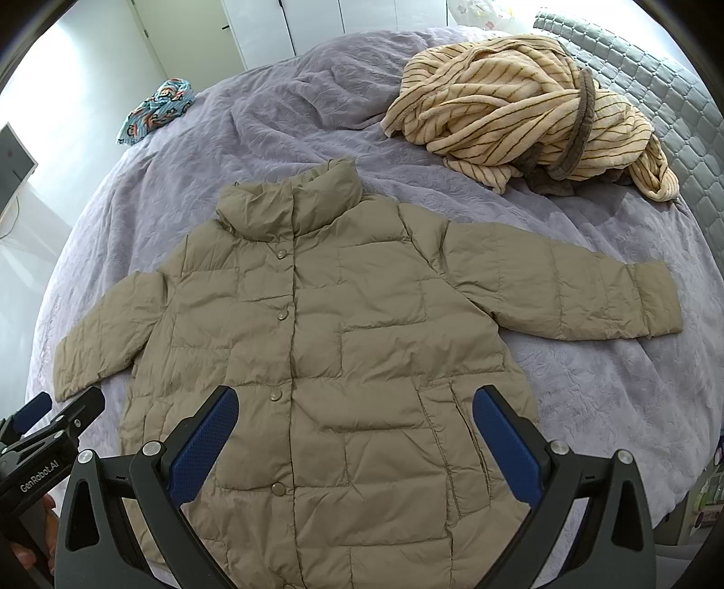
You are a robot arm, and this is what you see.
Query: From where this photo was taken, how far away is the khaki quilted puffer jacket @ (326, 345)?
a. 12.2 in b. 57.5 in c. 124.7 in d. 26.5 in
Result: a
Query: How far away does the spot at (372, 286) sit from the point where this was shot?
a. 8.4 in b. 13.4 in c. 5.3 in d. 21.4 in
Result: b
Query: Say the depth of the spot at (224, 113).
a. 60.3 in b. 21.9 in c. 13.2 in d. 36.3 in
Result: b
Query: Compute the depth of the crumpled cream striped fleece robe @ (534, 123) in camera coordinates.
a. 19.2 in b. 11.3 in
Result: b
